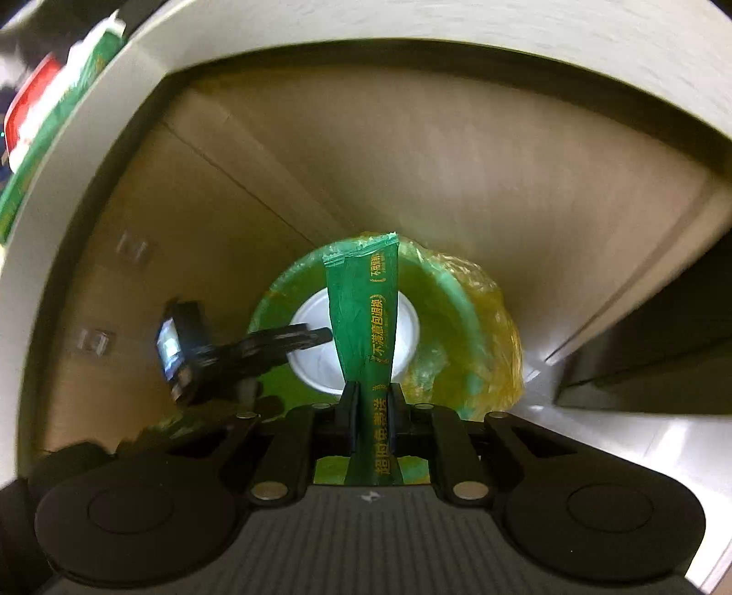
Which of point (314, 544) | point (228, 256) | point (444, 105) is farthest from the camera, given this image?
point (228, 256)

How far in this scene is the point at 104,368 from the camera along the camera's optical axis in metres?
0.304

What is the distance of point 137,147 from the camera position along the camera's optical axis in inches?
9.57

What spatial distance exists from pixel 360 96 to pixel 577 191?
0.155 m

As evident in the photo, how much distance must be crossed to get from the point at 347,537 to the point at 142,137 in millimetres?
353

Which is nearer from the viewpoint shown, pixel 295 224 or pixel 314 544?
pixel 314 544

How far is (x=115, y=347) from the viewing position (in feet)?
1.018

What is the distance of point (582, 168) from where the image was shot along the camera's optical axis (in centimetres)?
15.4

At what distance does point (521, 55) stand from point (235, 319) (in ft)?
1.489

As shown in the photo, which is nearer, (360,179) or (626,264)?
(626,264)

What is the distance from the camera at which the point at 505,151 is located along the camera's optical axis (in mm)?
183

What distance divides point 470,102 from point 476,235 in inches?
6.60

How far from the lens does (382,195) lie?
34.4 cm

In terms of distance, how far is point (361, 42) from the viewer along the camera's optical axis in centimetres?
14.0

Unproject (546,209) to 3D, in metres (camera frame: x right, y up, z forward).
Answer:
(0.125, 0.071, 0.214)

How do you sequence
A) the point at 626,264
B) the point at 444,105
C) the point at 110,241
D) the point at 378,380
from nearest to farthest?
the point at 378,380, the point at 444,105, the point at 626,264, the point at 110,241

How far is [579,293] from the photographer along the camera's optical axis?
29.6cm

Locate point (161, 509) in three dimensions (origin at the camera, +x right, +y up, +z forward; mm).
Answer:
(-39, -37, 47)

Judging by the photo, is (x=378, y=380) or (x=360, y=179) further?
(x=360, y=179)

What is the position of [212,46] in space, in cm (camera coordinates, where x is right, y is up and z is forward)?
(-11.5, 19.1, 17.2)

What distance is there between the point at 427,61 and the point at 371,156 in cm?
13.7

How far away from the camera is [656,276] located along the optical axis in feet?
0.646

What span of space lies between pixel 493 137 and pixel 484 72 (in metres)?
0.051
